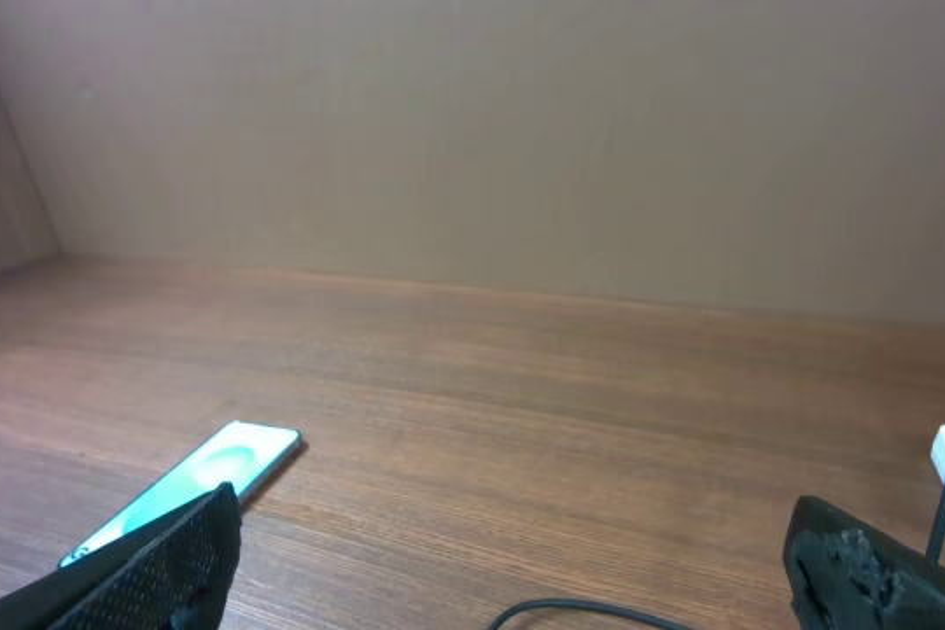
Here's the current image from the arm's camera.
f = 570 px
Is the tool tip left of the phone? Nope.
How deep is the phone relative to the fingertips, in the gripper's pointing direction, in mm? ~247 millimeters.
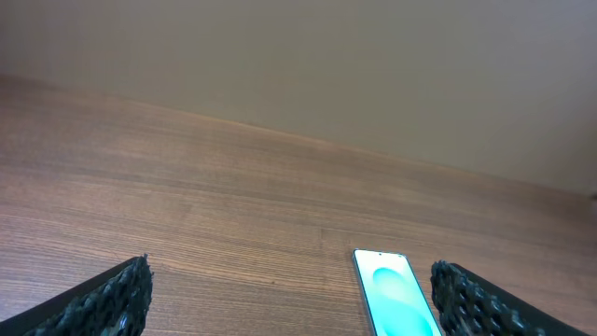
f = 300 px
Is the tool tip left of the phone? Yep.
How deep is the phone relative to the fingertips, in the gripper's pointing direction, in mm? ~135 millimeters.
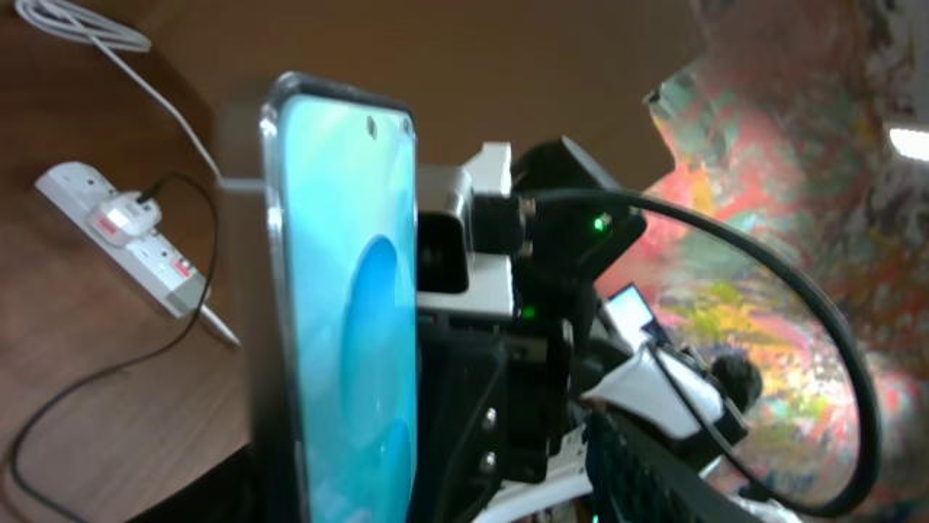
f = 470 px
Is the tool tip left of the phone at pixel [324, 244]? Nope.
